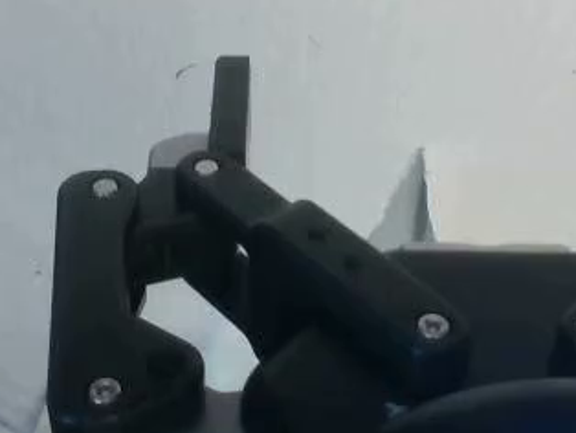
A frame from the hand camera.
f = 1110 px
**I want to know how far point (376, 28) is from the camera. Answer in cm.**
From where the picture was taken, point (376, 28) is about 63.1 cm away.

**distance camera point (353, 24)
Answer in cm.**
Seen from the camera, point (353, 24) lies at a depth of 63.0 cm.

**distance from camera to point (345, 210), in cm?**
The distance from the camera to point (345, 210) is 73.1 cm.

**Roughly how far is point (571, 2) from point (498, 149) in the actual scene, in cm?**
The segment joining point (571, 2) and point (498, 149) has a length of 11.1 cm.

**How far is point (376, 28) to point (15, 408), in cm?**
The vector from point (376, 28) to point (15, 408) has a length of 47.5 cm.

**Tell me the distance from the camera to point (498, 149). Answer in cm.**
Looking through the camera, point (498, 149) is about 68.9 cm away.

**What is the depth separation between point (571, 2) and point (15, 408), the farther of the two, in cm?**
The depth of point (15, 408) minus the depth of point (571, 2) comes out to 30.4 cm.

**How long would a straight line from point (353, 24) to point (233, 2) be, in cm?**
distance from point (353, 24) to point (233, 2) is roughly 6.8 cm

